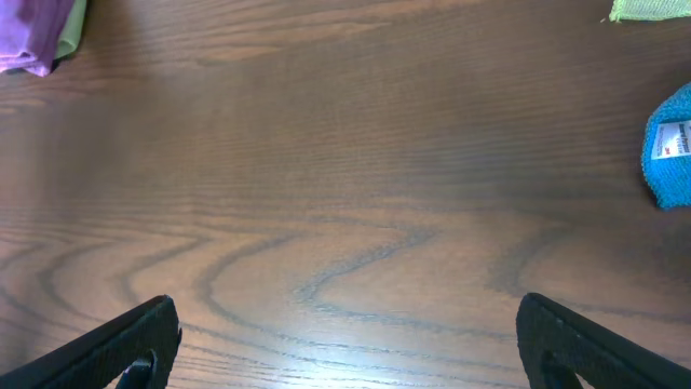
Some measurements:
How far do the arm's fingertips sit from the blue cloth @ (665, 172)?

roughly 0.22 m

